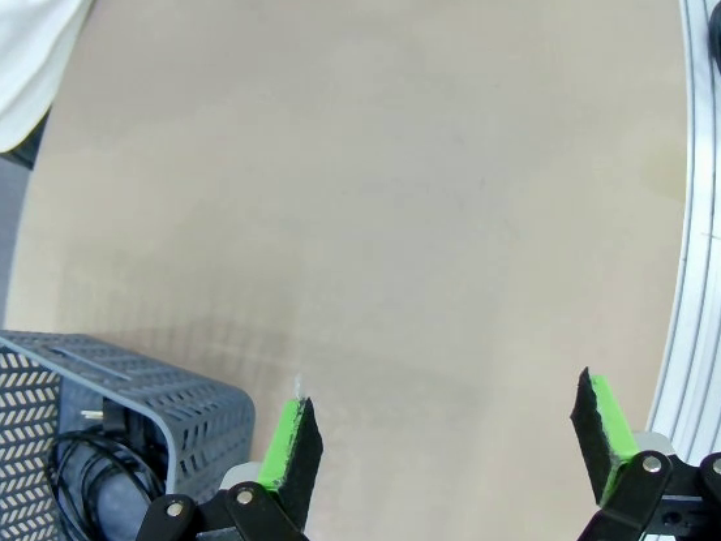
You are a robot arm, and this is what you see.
the aluminium rail at (707,275) range from camera = 28.8 cm
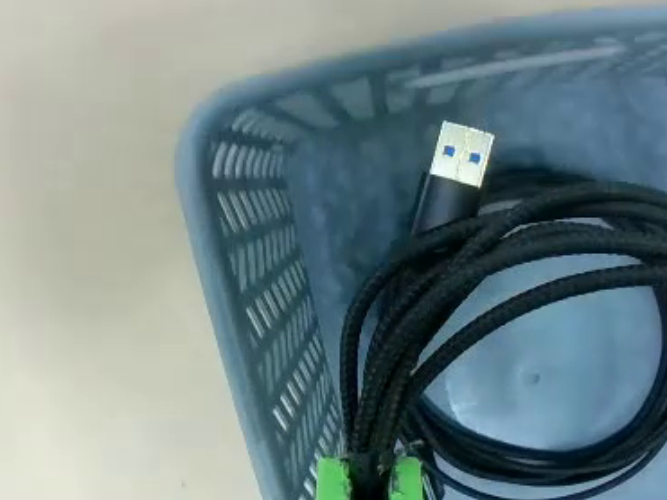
point (24,439) range from camera = 34.0 cm
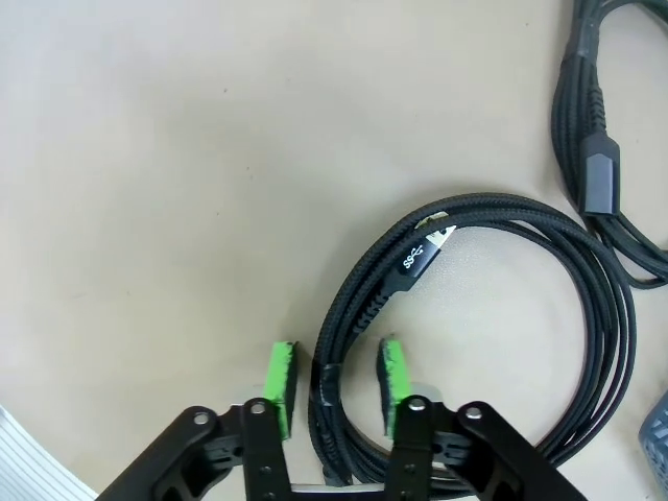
point (490,292) range from camera = 15.6 cm
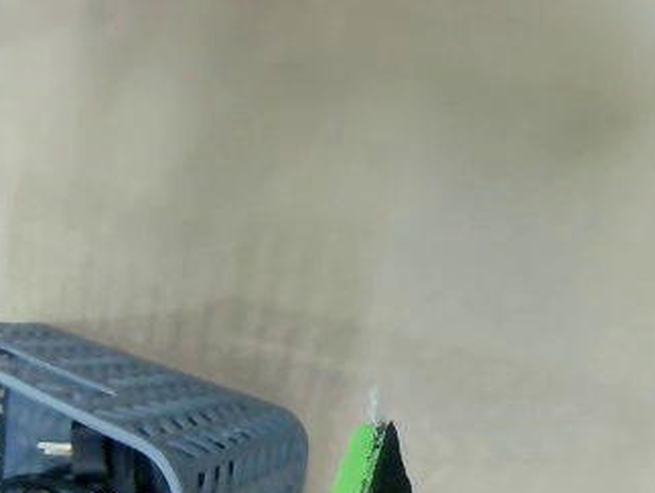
point (351,179) range from camera = 35.4 cm
